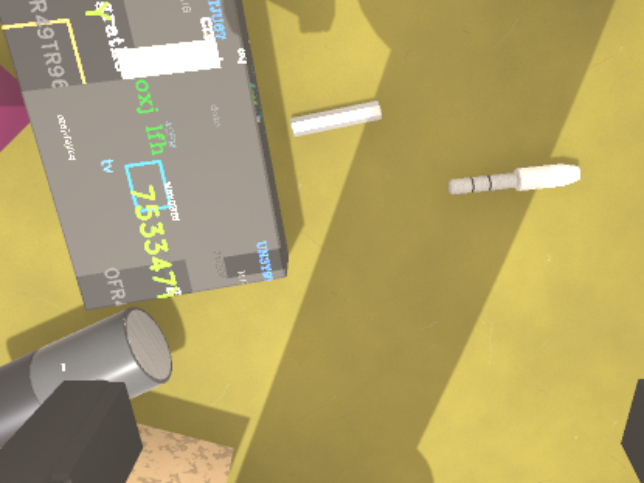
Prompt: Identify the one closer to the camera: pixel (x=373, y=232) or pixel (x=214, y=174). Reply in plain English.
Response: Between pixel (x=373, y=232) and pixel (x=214, y=174), the lens is nearest to pixel (x=214, y=174).

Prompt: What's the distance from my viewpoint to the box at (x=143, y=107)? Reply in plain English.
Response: The camera is separated from the box at (x=143, y=107) by 19 cm.

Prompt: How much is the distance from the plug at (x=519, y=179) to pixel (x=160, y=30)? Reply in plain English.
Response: The distance separating the plug at (x=519, y=179) and pixel (x=160, y=30) is roughly 15 cm.

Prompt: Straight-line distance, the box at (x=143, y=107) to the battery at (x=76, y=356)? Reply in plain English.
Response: The actual distance between the box at (x=143, y=107) and the battery at (x=76, y=356) is close to 9 cm.

